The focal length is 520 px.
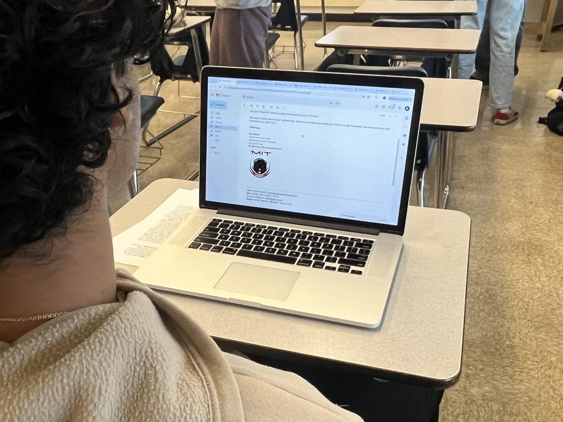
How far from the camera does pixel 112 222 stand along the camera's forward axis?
1086 mm

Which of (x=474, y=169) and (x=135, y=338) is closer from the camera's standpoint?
(x=135, y=338)

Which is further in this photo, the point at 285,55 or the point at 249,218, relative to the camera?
the point at 285,55

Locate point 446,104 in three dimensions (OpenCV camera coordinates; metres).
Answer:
(0.49, -0.32, 1.55)

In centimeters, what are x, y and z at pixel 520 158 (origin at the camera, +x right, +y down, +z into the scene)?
(131, -29, 285)

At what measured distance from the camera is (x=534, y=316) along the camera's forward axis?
1.76m

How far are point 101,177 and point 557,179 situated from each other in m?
2.66

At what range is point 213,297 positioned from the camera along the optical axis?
836 millimetres

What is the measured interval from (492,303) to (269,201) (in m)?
1.18

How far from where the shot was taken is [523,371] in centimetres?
157

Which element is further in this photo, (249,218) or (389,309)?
(249,218)

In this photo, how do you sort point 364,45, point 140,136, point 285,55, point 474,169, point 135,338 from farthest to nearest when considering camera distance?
point 285,55 → point 474,169 → point 364,45 → point 140,136 → point 135,338

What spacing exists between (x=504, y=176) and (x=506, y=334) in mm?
1211

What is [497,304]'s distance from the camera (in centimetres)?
182

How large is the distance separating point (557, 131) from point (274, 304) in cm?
289

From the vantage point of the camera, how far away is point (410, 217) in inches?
41.2

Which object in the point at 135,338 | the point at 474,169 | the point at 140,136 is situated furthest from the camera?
the point at 474,169

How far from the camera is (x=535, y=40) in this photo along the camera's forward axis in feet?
17.0

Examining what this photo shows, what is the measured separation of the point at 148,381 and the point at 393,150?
2.02ft

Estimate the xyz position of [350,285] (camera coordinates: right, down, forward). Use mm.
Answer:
(111, 118, 830)

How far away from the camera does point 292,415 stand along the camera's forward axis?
0.50m

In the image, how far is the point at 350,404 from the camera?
42.1 inches

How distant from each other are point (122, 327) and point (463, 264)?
65 cm
